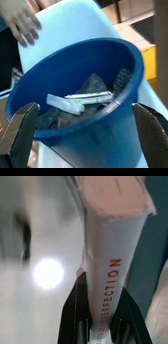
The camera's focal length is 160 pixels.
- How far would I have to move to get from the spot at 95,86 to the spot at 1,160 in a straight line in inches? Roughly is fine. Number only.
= 16
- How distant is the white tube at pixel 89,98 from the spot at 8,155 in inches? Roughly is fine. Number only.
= 15
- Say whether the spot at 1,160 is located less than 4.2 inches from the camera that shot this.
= yes
